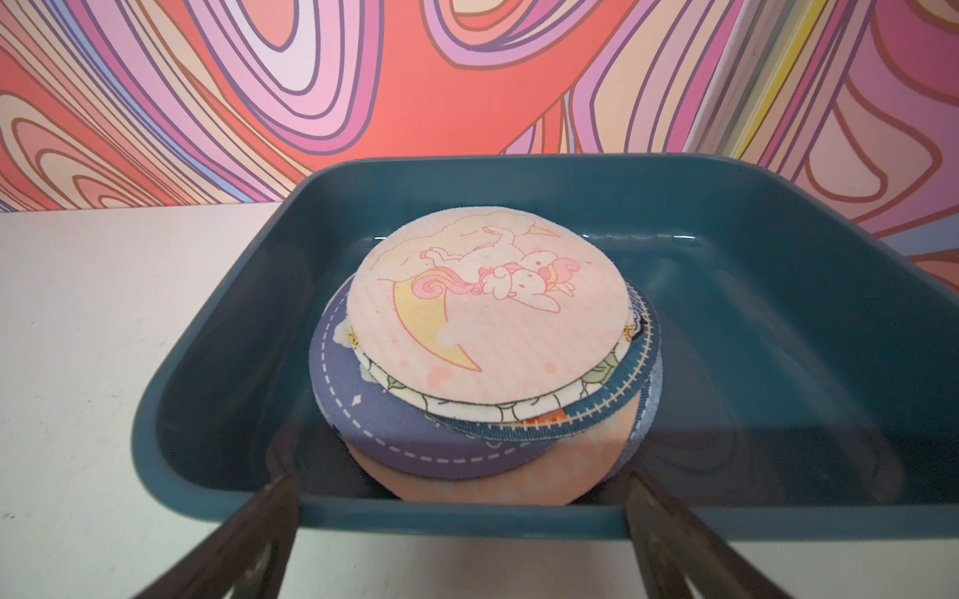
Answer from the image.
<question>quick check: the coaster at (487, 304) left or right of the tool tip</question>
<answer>right</answer>
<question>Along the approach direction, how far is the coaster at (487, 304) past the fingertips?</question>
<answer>11.7 centimeters</answer>
